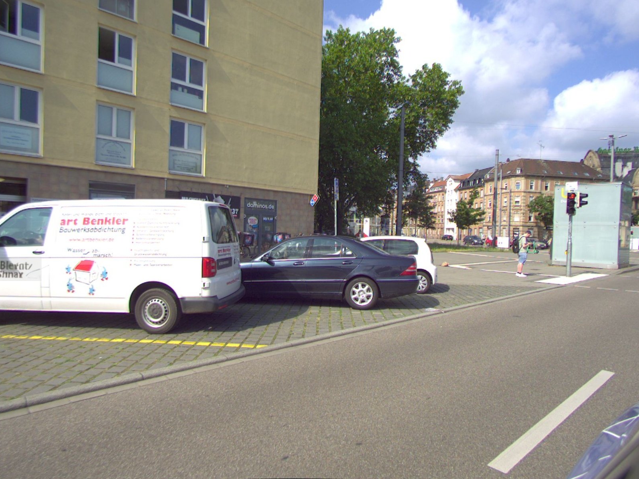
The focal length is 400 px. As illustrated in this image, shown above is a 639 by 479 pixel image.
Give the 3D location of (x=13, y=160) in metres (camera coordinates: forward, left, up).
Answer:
(12.26, 9.92, 2.46)

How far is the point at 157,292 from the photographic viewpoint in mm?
5326

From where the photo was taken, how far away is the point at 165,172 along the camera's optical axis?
15740 mm

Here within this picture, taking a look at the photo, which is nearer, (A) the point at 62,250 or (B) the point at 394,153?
(A) the point at 62,250

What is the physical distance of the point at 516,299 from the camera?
380 inches

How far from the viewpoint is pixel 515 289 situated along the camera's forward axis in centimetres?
1126

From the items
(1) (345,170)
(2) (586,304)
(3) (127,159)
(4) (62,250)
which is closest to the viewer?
(4) (62,250)

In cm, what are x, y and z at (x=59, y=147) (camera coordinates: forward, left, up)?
(1314, 897, 305)

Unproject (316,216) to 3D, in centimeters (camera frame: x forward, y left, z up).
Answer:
(5608, 44, 309)

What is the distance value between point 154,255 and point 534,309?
7404 millimetres

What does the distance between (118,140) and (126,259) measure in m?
11.2

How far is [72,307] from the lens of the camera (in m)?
5.36

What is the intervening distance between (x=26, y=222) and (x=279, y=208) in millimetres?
14733

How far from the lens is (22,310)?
5.40 m

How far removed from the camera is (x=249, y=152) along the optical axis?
18492 mm

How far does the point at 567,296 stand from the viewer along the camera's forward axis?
1053 centimetres

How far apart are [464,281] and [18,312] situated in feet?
39.4

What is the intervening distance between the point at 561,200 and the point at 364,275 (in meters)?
18.5

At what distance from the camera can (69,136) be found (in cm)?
1334

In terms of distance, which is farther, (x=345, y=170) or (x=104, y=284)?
(x=345, y=170)

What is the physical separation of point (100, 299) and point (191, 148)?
12462mm

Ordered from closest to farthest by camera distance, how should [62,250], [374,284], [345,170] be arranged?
[62,250] < [374,284] < [345,170]
